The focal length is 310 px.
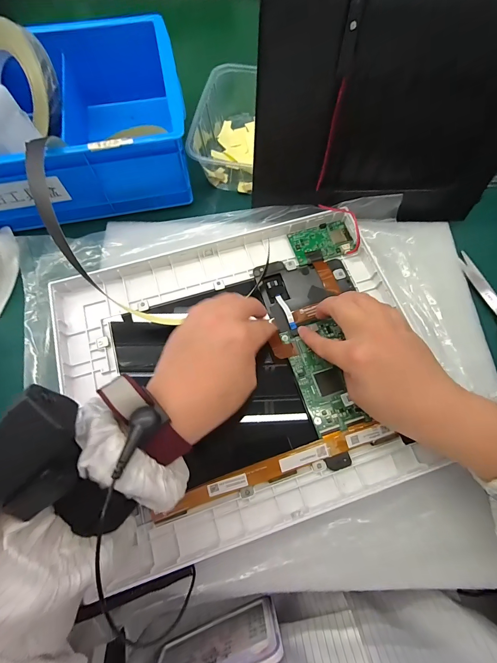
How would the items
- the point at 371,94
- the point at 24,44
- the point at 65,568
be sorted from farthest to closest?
the point at 24,44 → the point at 371,94 → the point at 65,568

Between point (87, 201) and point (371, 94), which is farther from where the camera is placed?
point (87, 201)

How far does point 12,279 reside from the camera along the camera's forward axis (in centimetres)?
32.4

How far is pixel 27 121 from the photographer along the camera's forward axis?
0.29 meters

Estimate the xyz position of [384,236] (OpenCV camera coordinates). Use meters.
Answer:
(0.139, -0.098, 0.322)

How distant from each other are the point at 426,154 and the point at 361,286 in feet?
0.44

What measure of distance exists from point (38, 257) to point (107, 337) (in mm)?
119

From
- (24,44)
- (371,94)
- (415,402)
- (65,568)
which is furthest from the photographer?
(24,44)

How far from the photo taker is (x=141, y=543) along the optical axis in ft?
0.75

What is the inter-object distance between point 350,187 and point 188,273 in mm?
184

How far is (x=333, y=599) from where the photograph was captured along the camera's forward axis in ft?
0.83

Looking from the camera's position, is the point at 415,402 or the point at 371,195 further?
the point at 371,195

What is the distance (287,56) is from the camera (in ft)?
0.74

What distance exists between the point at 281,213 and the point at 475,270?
216 mm

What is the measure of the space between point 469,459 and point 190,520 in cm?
20.0

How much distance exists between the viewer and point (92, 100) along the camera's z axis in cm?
40.7

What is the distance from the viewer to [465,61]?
23.8 centimetres

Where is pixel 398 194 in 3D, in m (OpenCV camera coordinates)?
(0.155, -0.141, 0.322)

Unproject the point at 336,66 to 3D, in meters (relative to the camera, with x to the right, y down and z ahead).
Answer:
(0.066, -0.197, 0.233)

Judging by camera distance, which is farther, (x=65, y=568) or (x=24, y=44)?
(x=24, y=44)

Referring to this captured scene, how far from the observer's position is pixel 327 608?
0.25 meters

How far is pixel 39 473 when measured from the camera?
15.2 cm

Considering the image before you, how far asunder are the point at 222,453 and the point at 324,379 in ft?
0.94
